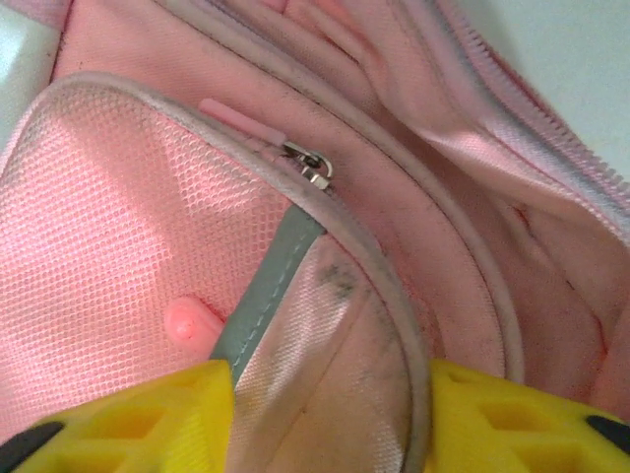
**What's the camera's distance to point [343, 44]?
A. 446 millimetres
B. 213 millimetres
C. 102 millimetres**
C. 102 millimetres

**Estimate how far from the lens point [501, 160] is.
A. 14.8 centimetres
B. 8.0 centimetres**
B. 8.0 centimetres

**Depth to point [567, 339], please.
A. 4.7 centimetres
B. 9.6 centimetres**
B. 9.6 centimetres

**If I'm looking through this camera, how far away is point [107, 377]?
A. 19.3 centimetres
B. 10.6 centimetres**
B. 10.6 centimetres

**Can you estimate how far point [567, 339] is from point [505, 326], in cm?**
1.6 centimetres

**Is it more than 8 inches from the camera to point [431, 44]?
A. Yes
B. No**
B. No

